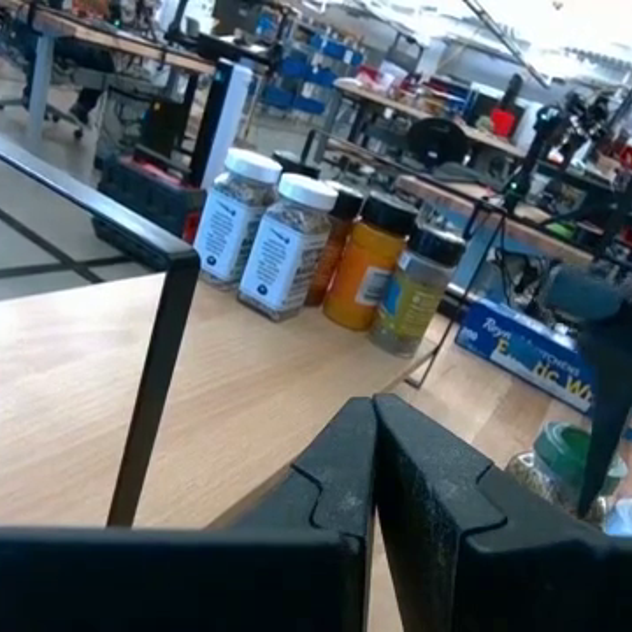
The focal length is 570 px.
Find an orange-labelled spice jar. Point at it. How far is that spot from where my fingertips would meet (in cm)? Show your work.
Where the fingertips would meet: at (368, 419), depth: about 11.0 cm
Orange-labelled spice jar: at (378, 236), depth: about 44.7 cm
Ahead = object depth - fingertip depth = 44.7 - 11.0 = 33.7 cm
Right of the fingertips: about 3.9 cm
Down from the fingertips: about -8.5 cm
Straight-line distance = sqrt(ahead^2 + right^2 + down^2) = sqrt(33.7^2 + 3.9^2 + (-8.5)^2) = 35.0 cm
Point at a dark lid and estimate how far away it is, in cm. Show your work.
Pixel: (438, 244)
Opposite edges: (412, 235), (460, 254)
Size in the image = sqrt((460 - 412)^2 + (254 - 235)^2) = 52 px
Real size: about 4.0 cm
Depth = focal length * real size / size in the image = 570 * 4.0 / 52 = 43.8 cm
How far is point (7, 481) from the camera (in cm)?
22.7
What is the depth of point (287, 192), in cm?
40.8
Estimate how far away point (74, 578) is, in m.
0.034
